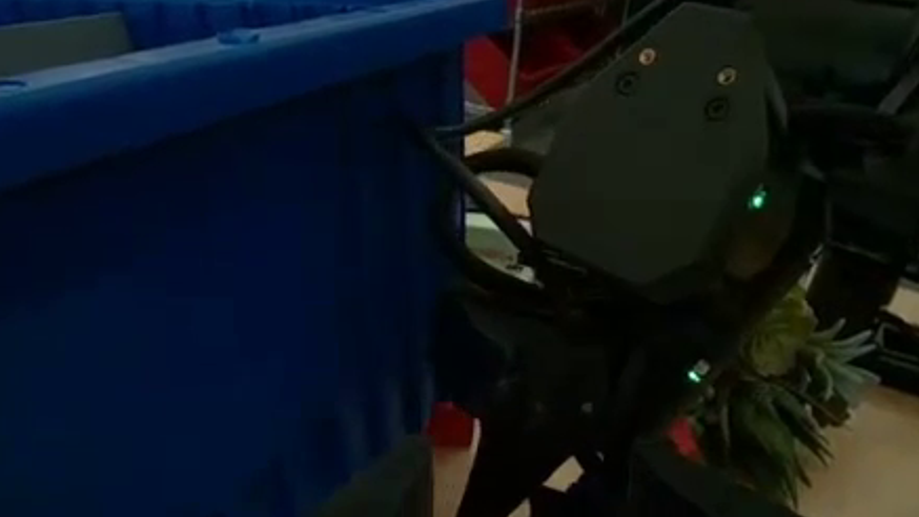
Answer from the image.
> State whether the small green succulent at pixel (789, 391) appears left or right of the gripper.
right
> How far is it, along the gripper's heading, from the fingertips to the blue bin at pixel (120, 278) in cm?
about 5.5 cm
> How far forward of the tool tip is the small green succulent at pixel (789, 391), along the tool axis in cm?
about 26.6 cm
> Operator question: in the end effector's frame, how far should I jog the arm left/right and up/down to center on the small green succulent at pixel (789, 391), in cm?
right by 17.2 cm, down by 10.3 cm
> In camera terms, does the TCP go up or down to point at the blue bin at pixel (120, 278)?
up
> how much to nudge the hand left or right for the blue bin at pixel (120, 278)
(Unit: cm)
left by 9.1 cm
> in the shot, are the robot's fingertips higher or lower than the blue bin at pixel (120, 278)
lower
